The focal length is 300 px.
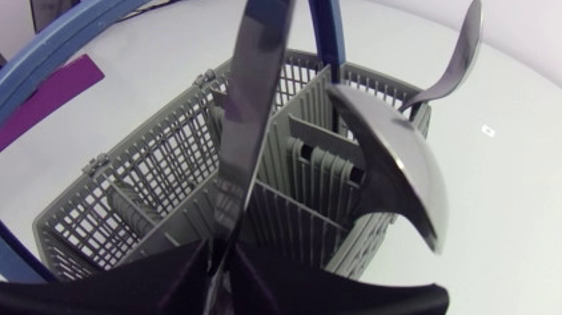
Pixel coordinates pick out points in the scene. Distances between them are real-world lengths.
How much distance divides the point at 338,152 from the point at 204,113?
107mm

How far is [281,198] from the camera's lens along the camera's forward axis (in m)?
0.15

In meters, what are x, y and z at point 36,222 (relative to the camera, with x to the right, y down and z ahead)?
(-0.145, 0.040, 0.135)

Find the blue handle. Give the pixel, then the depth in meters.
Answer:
(21, 76), 0.055 meters

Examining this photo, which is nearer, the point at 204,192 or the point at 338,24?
the point at 204,192

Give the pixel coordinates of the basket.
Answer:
(140,201)

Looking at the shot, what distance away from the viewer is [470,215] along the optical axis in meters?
0.24

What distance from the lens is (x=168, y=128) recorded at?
8.11 inches

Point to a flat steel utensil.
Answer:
[253, 114]

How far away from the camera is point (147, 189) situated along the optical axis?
19.6 cm

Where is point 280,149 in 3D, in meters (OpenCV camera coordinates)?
(0.000, -0.005, 0.194)

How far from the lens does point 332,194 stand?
0.19m

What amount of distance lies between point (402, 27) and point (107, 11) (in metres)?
0.56

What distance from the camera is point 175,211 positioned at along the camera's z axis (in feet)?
0.46

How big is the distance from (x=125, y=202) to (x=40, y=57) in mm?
127

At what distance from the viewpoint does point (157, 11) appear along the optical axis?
783mm

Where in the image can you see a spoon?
(396,169)

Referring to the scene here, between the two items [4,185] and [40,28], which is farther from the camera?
[40,28]

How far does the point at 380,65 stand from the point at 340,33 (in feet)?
0.85

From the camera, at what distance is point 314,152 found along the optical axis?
0.19m
